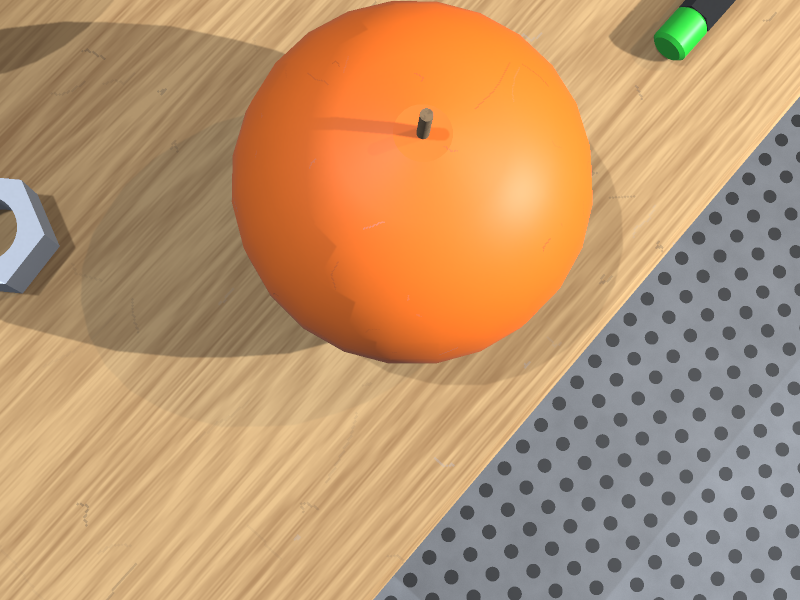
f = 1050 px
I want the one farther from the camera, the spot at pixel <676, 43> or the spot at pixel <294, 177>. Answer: the spot at pixel <676, 43>
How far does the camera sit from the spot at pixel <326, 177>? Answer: about 20.0cm
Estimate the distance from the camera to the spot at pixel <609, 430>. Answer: about 98.5cm
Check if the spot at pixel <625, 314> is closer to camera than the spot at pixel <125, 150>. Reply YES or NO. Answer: NO
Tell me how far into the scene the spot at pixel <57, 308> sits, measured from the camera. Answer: about 26.3cm
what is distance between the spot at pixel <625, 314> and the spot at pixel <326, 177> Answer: about 83.6cm
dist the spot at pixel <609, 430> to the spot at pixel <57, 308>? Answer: about 78.4cm
